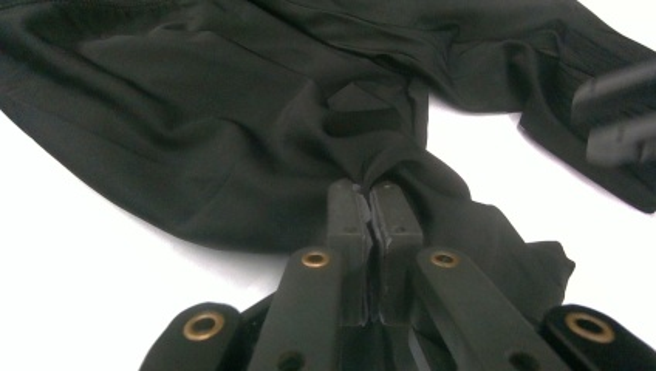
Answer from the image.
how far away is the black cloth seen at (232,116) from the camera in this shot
About 18 cm.

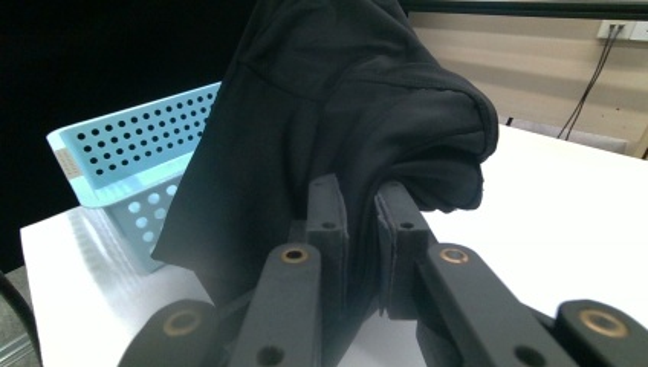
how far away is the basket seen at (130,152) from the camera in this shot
About 42 cm.

